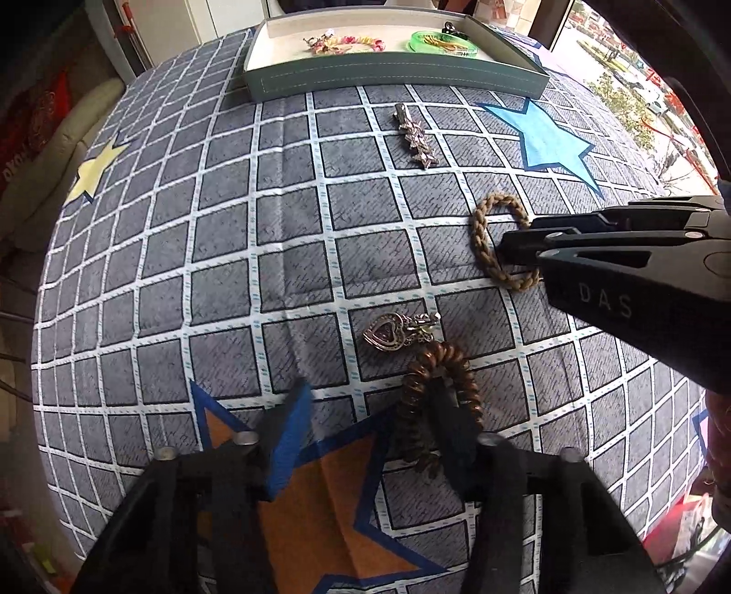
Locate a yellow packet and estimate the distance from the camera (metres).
I don't see any yellow packet in this image.

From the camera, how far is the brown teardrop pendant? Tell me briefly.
I can't see the brown teardrop pendant here.

Can you see the heart pendant?
yes

